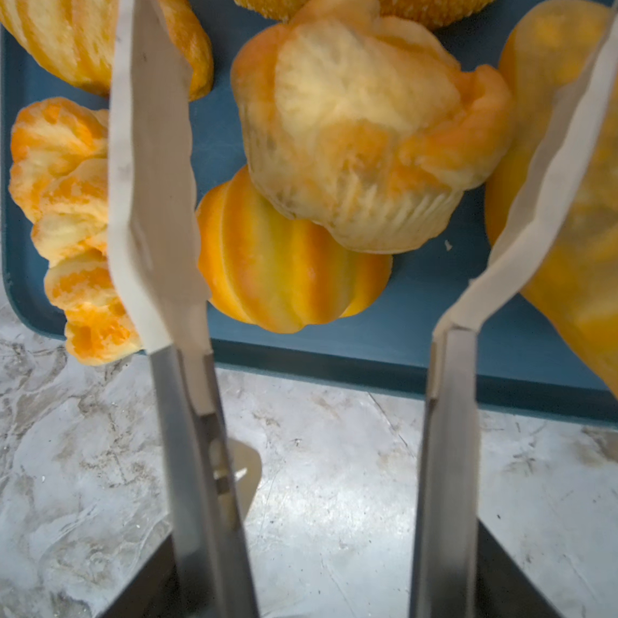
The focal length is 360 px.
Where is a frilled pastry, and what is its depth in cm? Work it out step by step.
Location: (374, 132)
Endpoints: (244, 45), (463, 192)
Size in pixels = sqrt((463 - 244)^2 + (192 - 45)^2) = 264 px
Real size ≈ 7.3 cm
Distance from the camera = focal length * real size / size in pixels = 360 * 7.3 / 264 = 10.0 cm
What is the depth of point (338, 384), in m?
0.166
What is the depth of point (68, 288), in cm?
15.1
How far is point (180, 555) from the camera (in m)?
0.061
